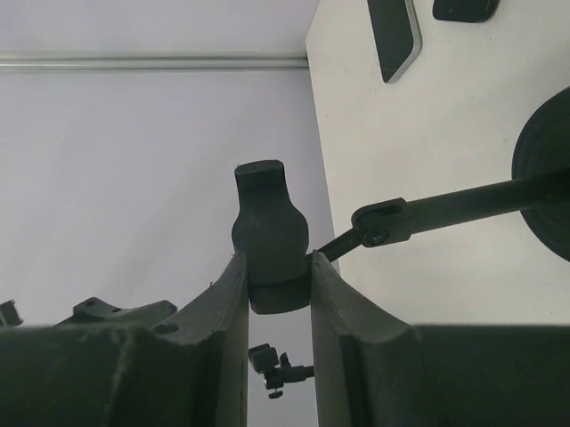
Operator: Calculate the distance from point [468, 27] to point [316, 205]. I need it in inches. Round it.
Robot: Straight line: 19 in.
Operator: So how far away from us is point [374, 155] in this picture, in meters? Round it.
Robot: 0.49 m or so.
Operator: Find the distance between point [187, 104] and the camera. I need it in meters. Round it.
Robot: Around 0.74 m.
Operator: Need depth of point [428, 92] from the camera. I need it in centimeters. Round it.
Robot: Approximately 36 cm.
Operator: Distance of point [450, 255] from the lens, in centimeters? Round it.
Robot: About 35 cm from the camera.
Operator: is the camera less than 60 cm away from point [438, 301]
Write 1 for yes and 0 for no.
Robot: 1
